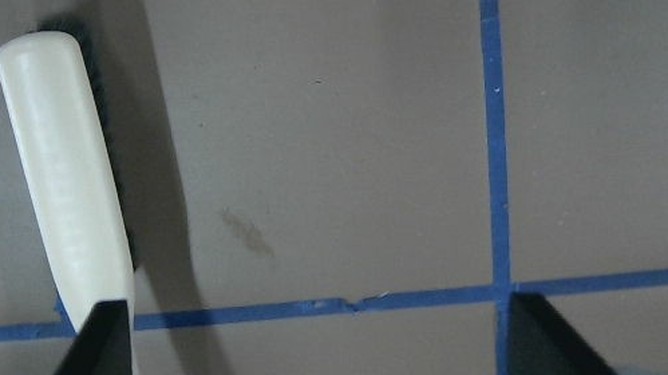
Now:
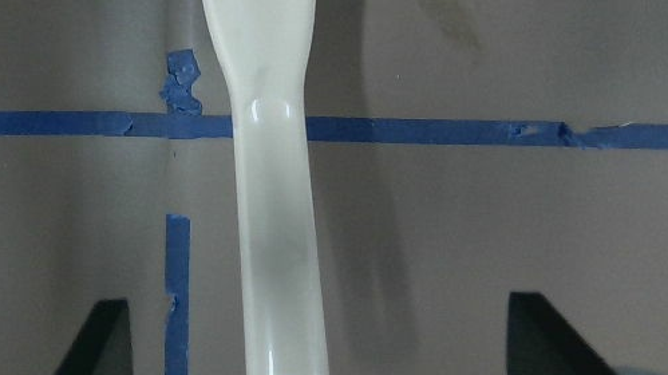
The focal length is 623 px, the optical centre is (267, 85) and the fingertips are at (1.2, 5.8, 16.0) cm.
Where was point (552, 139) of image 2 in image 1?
[335, 309]
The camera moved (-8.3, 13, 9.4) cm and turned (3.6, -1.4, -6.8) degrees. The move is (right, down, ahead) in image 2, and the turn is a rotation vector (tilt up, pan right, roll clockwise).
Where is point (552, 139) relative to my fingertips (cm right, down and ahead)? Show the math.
Match in image 1: (335, 309)
Lens distortion: small
With the camera's turn undone = (335, 309) rotated by (-3.6, 1.4, 6.8) degrees = (322, 362)
Disparity in x = 322 - 552 = -230 px
Pixels from centre = 322 - 267 = 55 px
Depth = (focal length × move right - pixels from centre × move ahead) / disparity = (623 × (-8.3) - 55 × 9.4) / (-230) = (-5170.9 - 517) / (-230) = -5687.9 / (-230) = 24.7 cm
Right of the camera = (x - centre x) × depth / focal length = (552 - 267) × 24.7 / 623 = 11.3 cm
Down from the camera = (y - centre y) × depth / focal length = (139 - 85) × 24.7 / 623 = 2.1 cm
From the fingertips = (right, down, depth) - fingertips = (11.3, 2.1, 24.7) - (1.2, 5.8, 16.0) = (10.1, -3.7, 8.7) cm
Between the fingers? no
